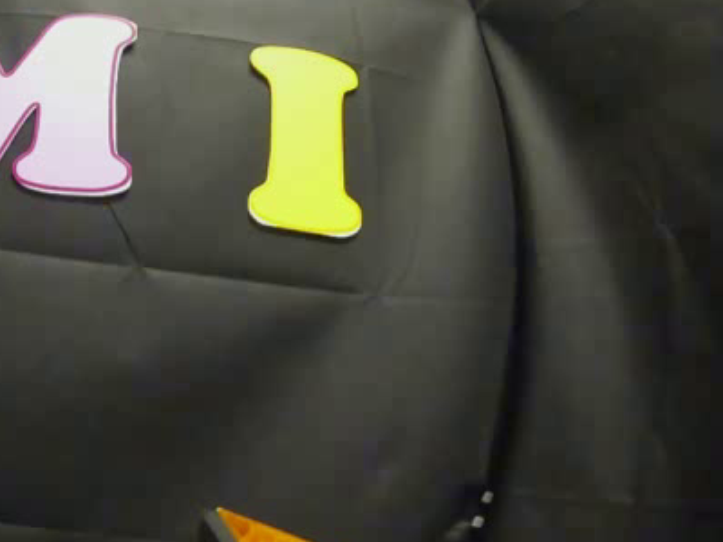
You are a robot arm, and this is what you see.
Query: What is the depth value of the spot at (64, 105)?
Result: The camera is 26.1 in from the spot at (64, 105).
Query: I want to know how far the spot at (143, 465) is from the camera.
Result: I'd estimate 23.9 in.
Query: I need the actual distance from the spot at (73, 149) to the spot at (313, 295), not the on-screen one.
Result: Straight line: 14.5 in.
